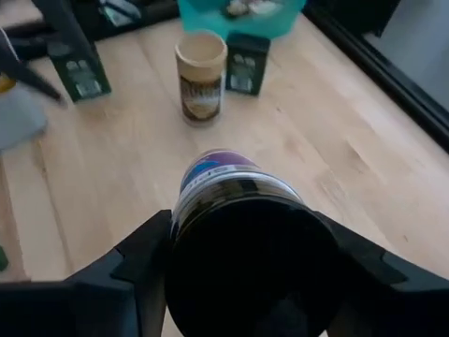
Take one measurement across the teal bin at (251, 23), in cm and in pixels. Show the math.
Actual size: about 18.6 cm
Opposite edges: (181, 19), (295, 19)
Apparent size = 295 - 181 = 114 px
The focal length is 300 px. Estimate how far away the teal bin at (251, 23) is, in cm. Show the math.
Depth = focal length * actual size / apparent size = 300 * 18.6 / 114 = 48.9 cm
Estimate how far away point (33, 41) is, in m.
0.473
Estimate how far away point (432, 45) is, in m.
1.816
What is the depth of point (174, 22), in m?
0.531
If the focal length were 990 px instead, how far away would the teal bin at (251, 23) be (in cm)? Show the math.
Depth = focal length * actual size / apparent size = 990 * 18.6 / 114 = 161.5 cm
